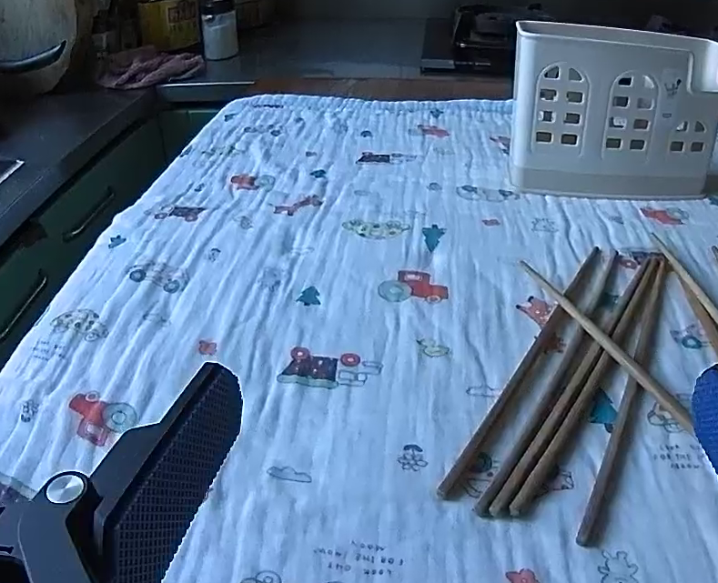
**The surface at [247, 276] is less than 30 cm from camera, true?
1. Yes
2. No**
2

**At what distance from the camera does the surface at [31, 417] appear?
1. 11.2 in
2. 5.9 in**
1

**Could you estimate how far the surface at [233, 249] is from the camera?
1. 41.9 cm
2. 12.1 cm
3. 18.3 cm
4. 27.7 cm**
1

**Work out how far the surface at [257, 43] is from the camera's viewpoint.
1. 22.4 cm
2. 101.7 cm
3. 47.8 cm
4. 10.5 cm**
2

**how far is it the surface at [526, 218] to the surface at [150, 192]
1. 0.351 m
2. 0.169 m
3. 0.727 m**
1

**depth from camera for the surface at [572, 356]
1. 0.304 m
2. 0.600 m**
1

